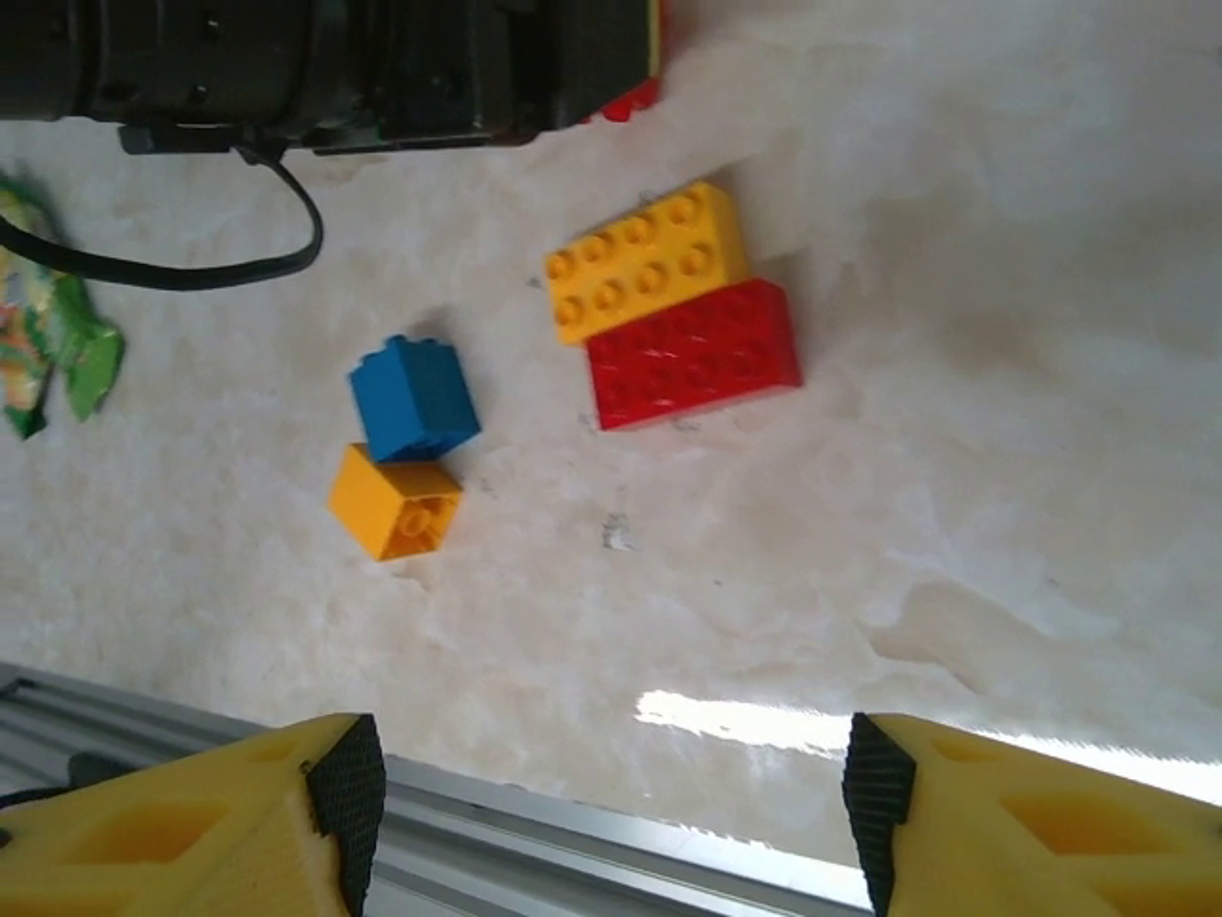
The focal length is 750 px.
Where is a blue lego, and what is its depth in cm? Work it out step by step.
Location: (409, 386)
Opposite edges: (397, 336), (429, 460)
Apparent size = √((429 − 397)² + (460 − 336)²) = 128 px
Physical size ≈ 5.1 cm
Distance from the camera = focal length × physical size / apparent size = 750 × 5.1 / 128 = 29.9 cm
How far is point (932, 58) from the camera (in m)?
0.201
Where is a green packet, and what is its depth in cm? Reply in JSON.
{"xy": [52, 329], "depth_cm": 48.0}
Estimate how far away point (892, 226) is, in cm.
20.9
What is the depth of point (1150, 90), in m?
0.175
